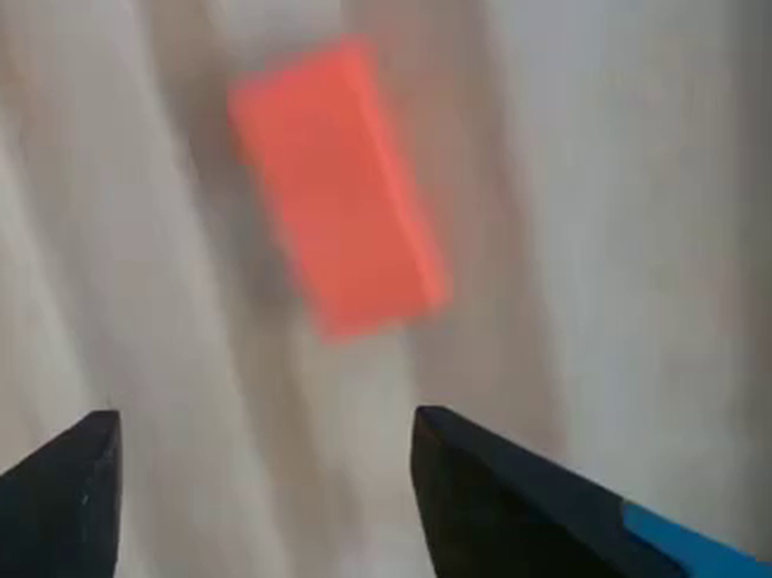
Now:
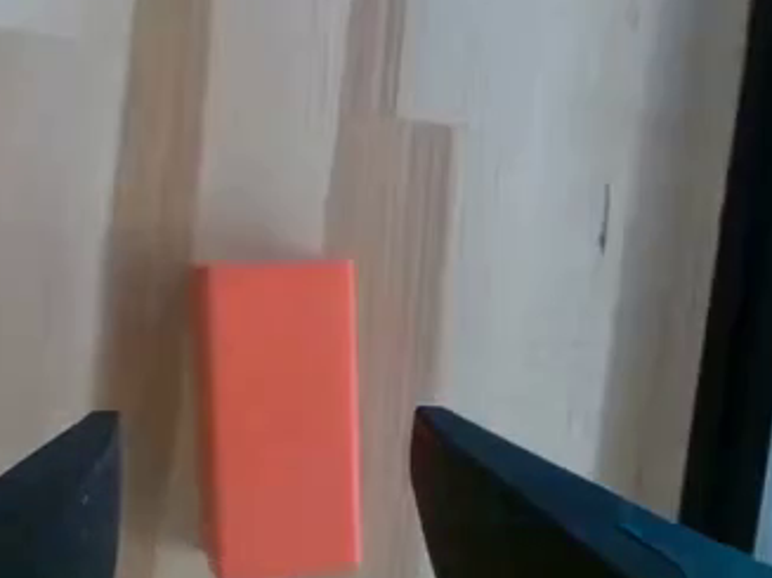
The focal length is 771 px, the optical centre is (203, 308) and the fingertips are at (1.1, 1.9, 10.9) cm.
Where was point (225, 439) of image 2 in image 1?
[284, 224]
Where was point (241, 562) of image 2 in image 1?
[332, 322]
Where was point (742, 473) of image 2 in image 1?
out of view
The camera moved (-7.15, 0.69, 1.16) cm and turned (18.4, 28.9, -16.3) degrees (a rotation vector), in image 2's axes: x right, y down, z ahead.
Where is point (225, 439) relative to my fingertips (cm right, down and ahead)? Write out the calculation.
Same point in image 1: (284, 224)
Lens distortion: small
With the camera's turn undone = (284, 224) rotated by (-18.4, -28.9, 16.3) degrees = (-138, 448)
Disparity in x = -138 - 225 = -363 px
Pixels from centre = -138 - 203 = -341 px
Depth = (focal length * move right - pixels from centre * move ahead) / disparity = (771 * (-7.15) - (-341) * 1.16) / (-363) = (-5512.65 - (-395.56)) / (-363) = -5117.09 / (-363) = 14.1 cm
Right of the camera = (x - centre x) * depth / focal length = (225 - 203) * 14.1 / 771 = 0.4 cm
Down from the camera = (y - centre y) * depth / focal length = (439 - 308) * 14.1 / 771 = 2.4 cm
From the fingertips = (right, down, depth) - fingertips = (0.4, 2.4, 14.1) - (1.1, 1.9, 10.9) = (-0.7, 0.5, 3.2) cm
Between the fingers? no
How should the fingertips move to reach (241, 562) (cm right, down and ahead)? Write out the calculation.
Same point in image 1: (332, 322)
Lens distortion: small
With the camera's turn undone = (332, 322) rotated by (-18.4, -28.9, 16.3) degrees = (-122, 570)
Disparity in x = -122 - 241 = -363 px
Pixels from centre = -122 - 203 = -325 px
Depth = (focal length * move right - pixels from centre * move ahead) / disparity = (771 * (-7.15) - (-325) * 1.16) / (-363) = (-5512.65 - (-377)) / (-363) = -5135.65 / (-363) = 14.1 cm
Right of the camera = (x - centre x) * depth / focal length = (241 - 203) * 14.1 / 771 = 0.7 cm
Down from the camera = (y - centre y) * depth / focal length = (562 - 308) * 14.1 / 771 = 4.6 cm
From the fingertips = (right, down, depth) - fingertips = (0.7, 4.6, 14.1) - (1.1, 1.9, 10.9) = (-0.4, 2.7, 3.2) cm
Between the fingers? no
